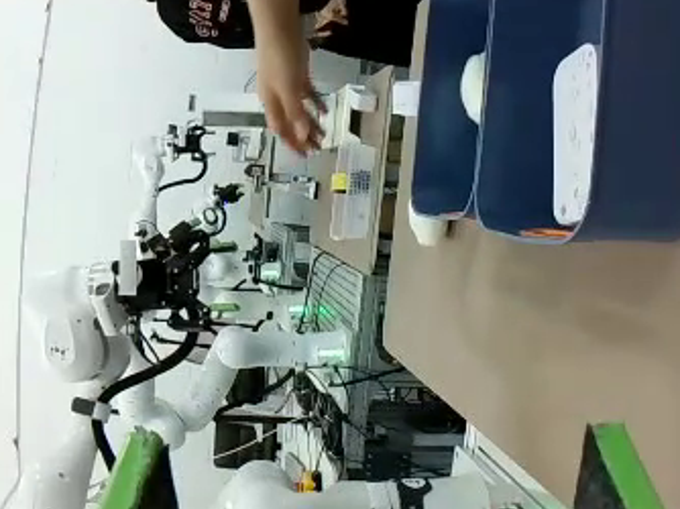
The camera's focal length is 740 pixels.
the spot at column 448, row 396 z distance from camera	92 centimetres
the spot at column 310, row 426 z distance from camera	274 centimetres
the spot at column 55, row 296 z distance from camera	104 centimetres
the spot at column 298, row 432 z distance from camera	296 centimetres
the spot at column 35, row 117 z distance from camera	485 centimetres
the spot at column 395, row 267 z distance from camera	122 centimetres
